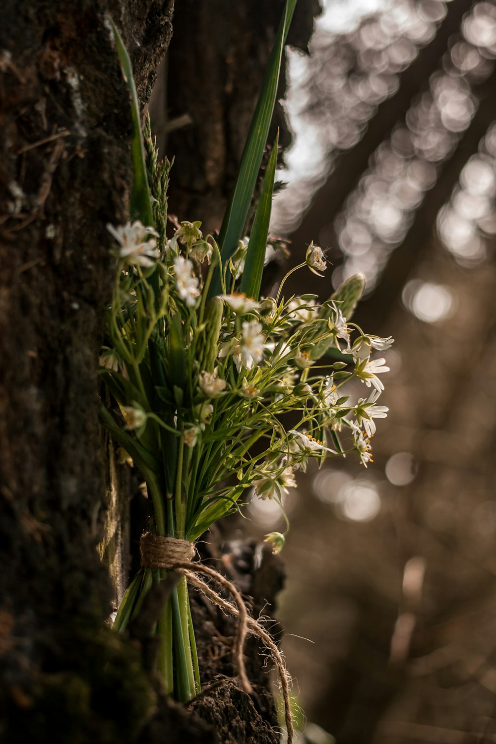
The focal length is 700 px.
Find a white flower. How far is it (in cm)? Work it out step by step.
Location: (136, 243)
Edges: (107, 224), (154, 260)
Span in the image = √((154 - 107)² + (260 - 224)²) = 59 px
Physical span ≈ 2.0 cm
Distance = focal length × physical span / span in the image = 700 × 2.0 / 59 = 23.7 cm
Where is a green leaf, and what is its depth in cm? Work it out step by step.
Location: (137, 144)
Edges: (111, 22), (146, 225)
Span in the image = √((146 - 111)² + (225 - 22)²) = 206 px
Physical span ≈ 7.8 cm
Distance = focal length × physical span / span in the image = 700 × 7.8 / 206 = 26.5 cm
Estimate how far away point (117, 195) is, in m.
0.27
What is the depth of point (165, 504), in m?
0.29
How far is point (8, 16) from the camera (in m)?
0.24
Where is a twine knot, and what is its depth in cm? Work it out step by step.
Location: (164, 551)
Edges: (141, 549), (194, 553)
Span in the image = √((194 - 141)² + (553 - 549)²) = 53 px
Physical span ≈ 2.1 cm
Distance = focal length × physical span / span in the image = 700 × 2.1 / 53 = 27.7 cm
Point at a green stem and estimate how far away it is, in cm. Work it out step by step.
Location: (181, 651)
Edges: (181, 578), (185, 702)
Span in the image = √((185 - 181)² + (702 - 578)²) = 124 px
Physical span ≈ 5.0 cm
Distance = focal length × physical span / span in the image = 700 × 5.0 / 124 = 28.2 cm
